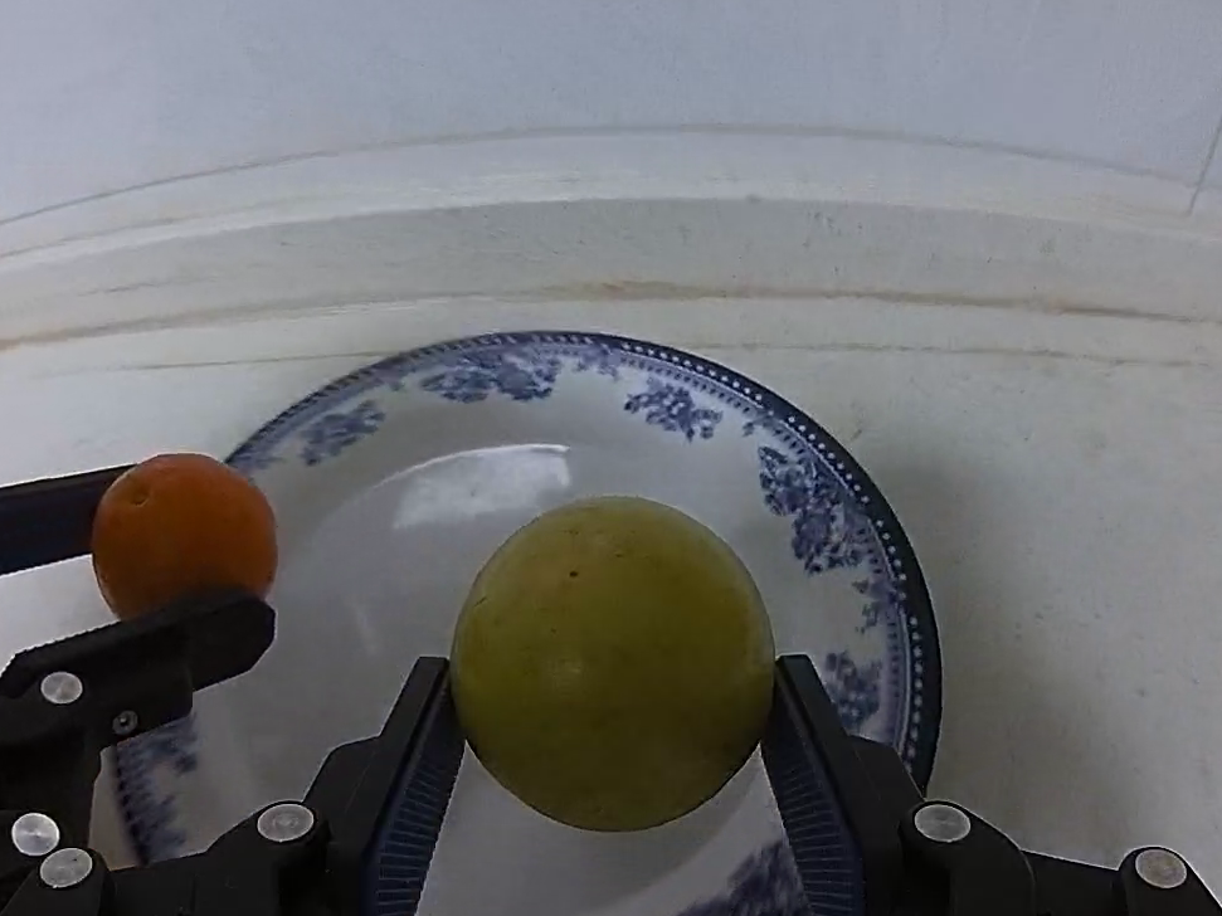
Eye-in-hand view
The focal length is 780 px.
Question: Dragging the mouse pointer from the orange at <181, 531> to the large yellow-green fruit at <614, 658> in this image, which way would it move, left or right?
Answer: Right

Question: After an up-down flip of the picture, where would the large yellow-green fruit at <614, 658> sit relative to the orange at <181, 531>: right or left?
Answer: Right

